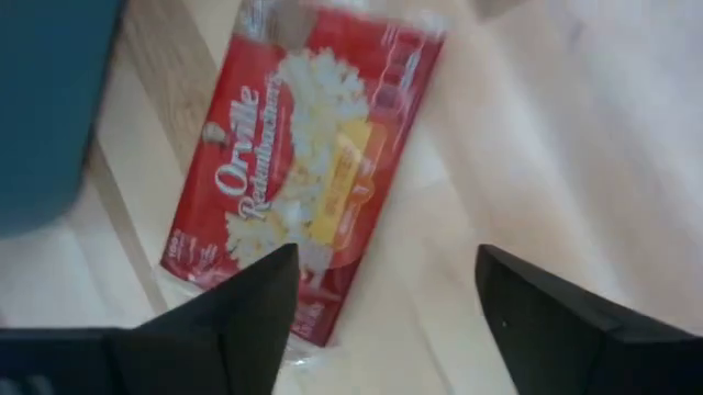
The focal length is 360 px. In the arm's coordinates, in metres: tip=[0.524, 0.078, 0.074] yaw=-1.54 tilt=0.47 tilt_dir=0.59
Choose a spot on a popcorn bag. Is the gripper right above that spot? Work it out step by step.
Popcorn bag: pixel (261, 198)
Going straight down, the gripper lands at: (410, 242)
Offset right in the picture: about -0.072 m
Offset up in the picture: about 0.021 m
Picture right, in the arm's axes = (cos(yaw), sin(yaw)) = (cos(-1.54), sin(-1.54)) = (0.031, -1.000)
Picture up, in the arm's axes = (-sin(yaw), cos(yaw)) = (1.000, 0.031)
Move = offset right * picture right + offset up * picture up = -0.072 * (0.031, -1.000) + 0.021 * (1.000, 0.031) = (0.019, 0.073) m
Target = tip + move = (0.524, 0.078) + (0.019, 0.073) = (0.543, 0.151) m
Length of the move = sqrt(0.019^2 + 0.073^2) = 0.075 m
Lined up (within 0.02 m)? 0.075 >= 0.02, so no
